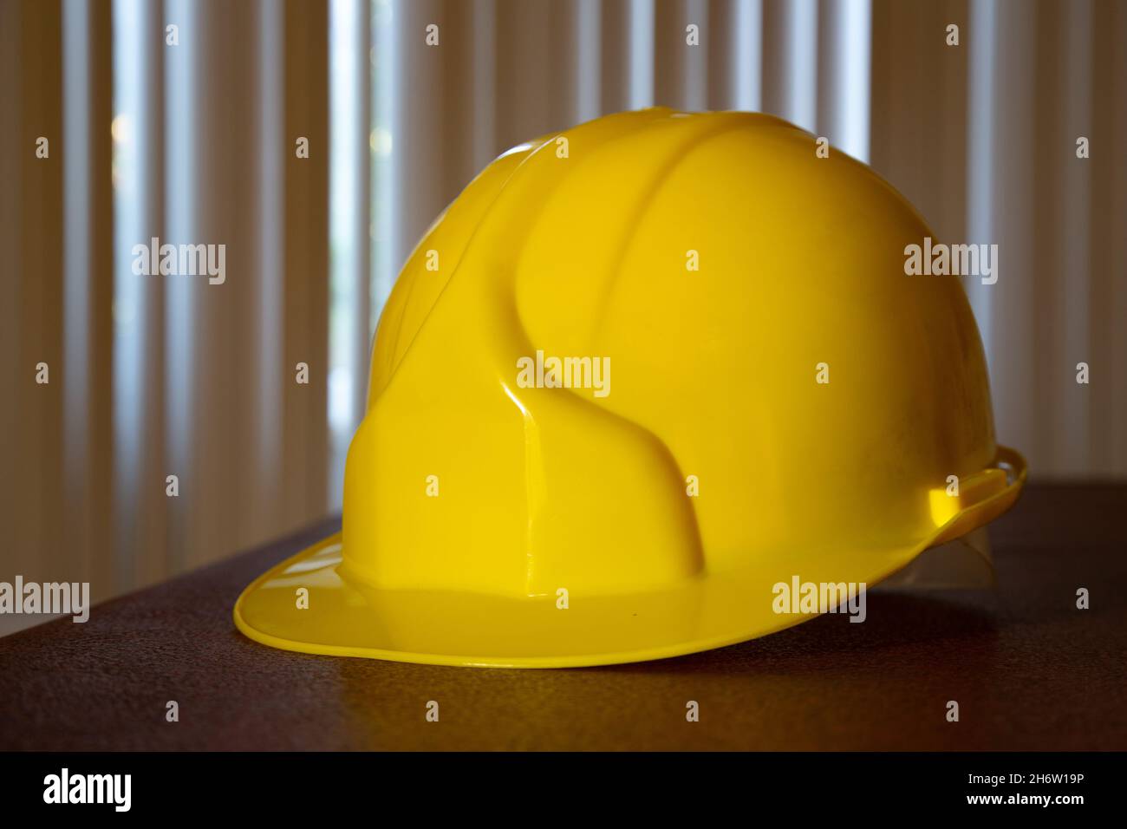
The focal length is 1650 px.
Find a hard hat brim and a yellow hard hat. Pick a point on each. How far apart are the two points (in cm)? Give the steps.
Hard hat brim: pixel (556, 627), depth ≈ 52.3 cm
Yellow hard hat: pixel (646, 407), depth ≈ 54.4 cm
Difference across the image ≈ 7.6 cm
Depth difference = 54.4 − 52.3 = 2.1 cm
Total distance = √(difference across the image² + depth difference²) = √(7.6² + 2.1²) = 7.9 cm
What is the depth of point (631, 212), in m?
0.561
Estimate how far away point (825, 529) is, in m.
0.550
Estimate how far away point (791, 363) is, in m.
0.549
